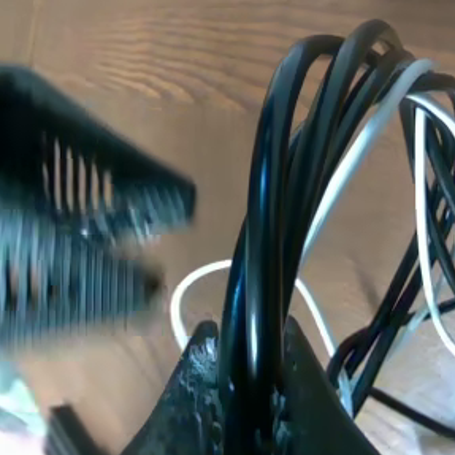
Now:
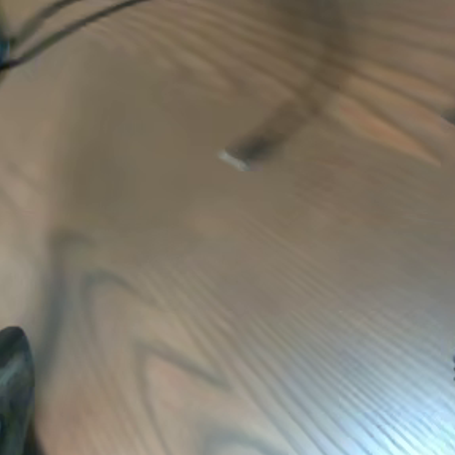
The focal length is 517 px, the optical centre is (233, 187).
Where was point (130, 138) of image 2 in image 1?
[208, 197]
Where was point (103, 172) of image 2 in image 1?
[184, 238]
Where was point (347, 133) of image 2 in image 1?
out of view
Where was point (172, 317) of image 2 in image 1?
hidden
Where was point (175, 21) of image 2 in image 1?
[229, 53]
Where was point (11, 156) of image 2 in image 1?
hidden
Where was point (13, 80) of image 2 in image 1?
hidden
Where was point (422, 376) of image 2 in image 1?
out of view
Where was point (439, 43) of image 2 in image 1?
out of view
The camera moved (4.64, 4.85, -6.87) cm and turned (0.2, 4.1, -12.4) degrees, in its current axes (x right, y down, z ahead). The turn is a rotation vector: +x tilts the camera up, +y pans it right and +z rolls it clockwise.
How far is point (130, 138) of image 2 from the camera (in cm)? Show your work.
Match in image 1: (208, 197)
Lens distortion: small
Corrected for the turn = (208, 197) rotated by (-0.2, -4.1, 12.4) degrees = (169, 189)
Disparity in y = 189 - 138 = 51 px
Pixels from centre = 189 - 187 = 2 px
Depth = (focal length · move down - pixels from centre · move ahead) / disparity = (517 · 4.85 - 2 · (-6.87)) / 51 = (2507.45 - (-13.74)) / 51 = 2521.19 / 51 = 49.4 cm
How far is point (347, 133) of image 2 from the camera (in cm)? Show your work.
Match in image 1: out of view, so can't triangulate
Depth by eye ≈ 31.6 cm
